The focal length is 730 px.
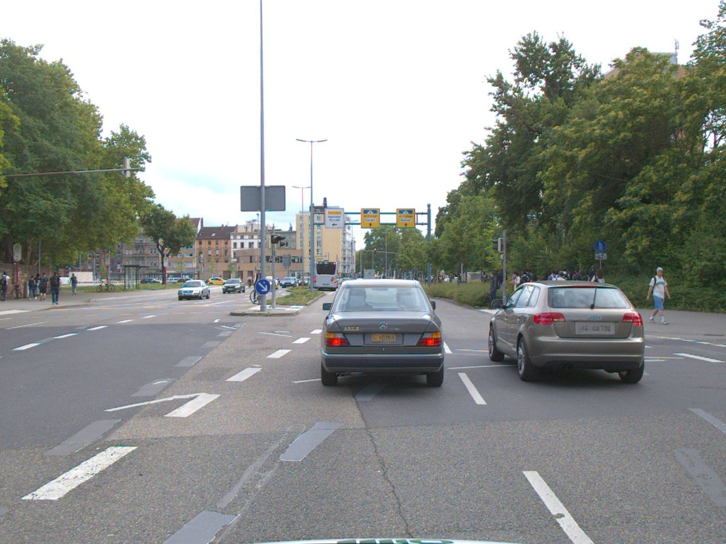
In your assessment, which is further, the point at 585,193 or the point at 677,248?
the point at 585,193

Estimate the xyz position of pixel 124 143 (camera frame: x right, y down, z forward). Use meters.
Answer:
(-19.72, -10.10, 60.22)

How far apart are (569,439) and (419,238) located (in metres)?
67.4

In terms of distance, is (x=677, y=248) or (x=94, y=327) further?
(x=677, y=248)

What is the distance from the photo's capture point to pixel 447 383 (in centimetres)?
990

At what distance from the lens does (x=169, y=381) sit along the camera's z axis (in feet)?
33.9

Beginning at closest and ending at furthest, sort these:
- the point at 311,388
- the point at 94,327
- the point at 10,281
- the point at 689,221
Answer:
1. the point at 311,388
2. the point at 94,327
3. the point at 689,221
4. the point at 10,281

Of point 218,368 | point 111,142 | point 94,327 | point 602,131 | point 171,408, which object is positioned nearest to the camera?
point 171,408

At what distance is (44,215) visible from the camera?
1817 inches

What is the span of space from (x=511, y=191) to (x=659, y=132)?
20.5 meters

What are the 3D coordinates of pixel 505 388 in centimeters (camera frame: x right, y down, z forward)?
(193, 151, 995)

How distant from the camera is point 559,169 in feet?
129

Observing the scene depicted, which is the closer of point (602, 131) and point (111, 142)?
point (602, 131)

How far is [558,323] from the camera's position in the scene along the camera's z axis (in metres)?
9.92

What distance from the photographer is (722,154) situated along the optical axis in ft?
105

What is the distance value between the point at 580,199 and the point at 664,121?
6.41 m

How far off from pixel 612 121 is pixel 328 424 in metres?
32.0

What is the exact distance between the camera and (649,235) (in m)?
33.7

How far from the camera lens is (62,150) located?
48.2m

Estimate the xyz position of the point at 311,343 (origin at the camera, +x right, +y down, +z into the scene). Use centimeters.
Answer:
(-113, 149, 1598)

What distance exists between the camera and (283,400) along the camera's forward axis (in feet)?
29.3

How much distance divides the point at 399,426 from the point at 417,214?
60.2m

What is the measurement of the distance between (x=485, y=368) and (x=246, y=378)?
399cm
